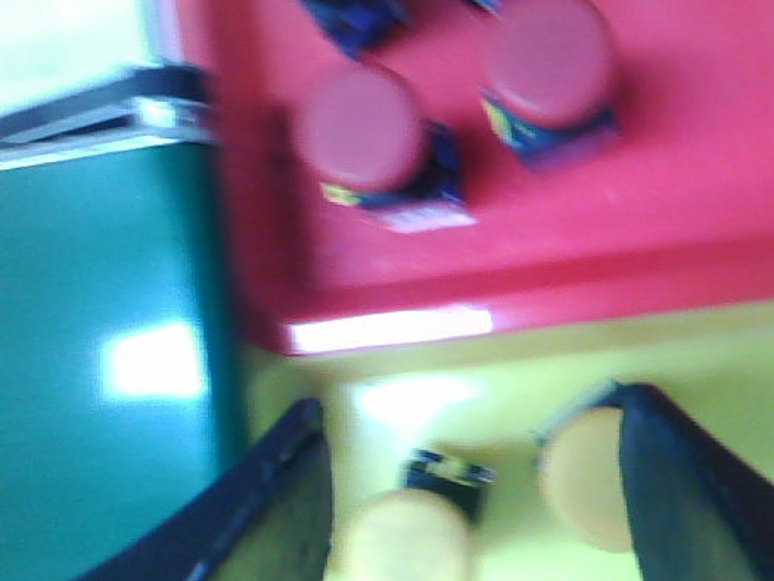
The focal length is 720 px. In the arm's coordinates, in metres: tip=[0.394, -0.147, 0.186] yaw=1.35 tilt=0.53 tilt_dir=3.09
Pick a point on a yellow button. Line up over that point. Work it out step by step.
Yellow button: pixel (581, 481)
Where the gripper would land: (524, 402)
Gap right in the picture ≈ 0.018 m
Gap up in the picture ≈ -0.018 m
Picture right, in the arm's axes = (cos(yaw), sin(yaw)) = (cos(1.35), sin(1.35)) = (0.219, 0.976)
Picture up, in the arm's axes = (-sin(yaw), cos(yaw)) = (-0.976, 0.219)
Move = gap right * picture right + gap up * picture up = 0.018 * (0.219, 0.976) + (-0.018) * (-0.976, 0.219) = (0.022, 0.014) m
New position = tip + move = (0.394, -0.147) + (0.022, 0.014) = (0.416, -0.133) m
Distance to move = sqrt(0.022^2 + 0.014^2) = 0.026 m
Lined up to begin with (within 0.02 m)? 0.026 >= 0.02, so no
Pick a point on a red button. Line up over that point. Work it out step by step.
Red button: pixel (358, 124)
Where the gripper would land: (524, 402)
Gap right in the picture ≈ -0.043 m
Gap up in the picture ≈ 0.085 m
Picture right, in the arm's axes = (cos(yaw), sin(yaw)) = (cos(1.35), sin(1.35)) = (0.219, 0.976)
Picture up, in the arm's axes = (-sin(yaw), cos(yaw)) = (-0.976, 0.219)
Move = gap right * picture right + gap up * picture up = -0.043 * (0.219, 0.976) + 0.085 * (-0.976, 0.219) = (-0.092, -0.023) m
New position = tip + move = (0.394, -0.147) + (-0.092, -0.023) = (0.302, -0.170) m
Distance to move = sqrt((-0.092)^2 + (-0.023)^2) = 0.095 m
Lined up to begin with (within 0.02 m)? 0.095 >= 0.02, so no
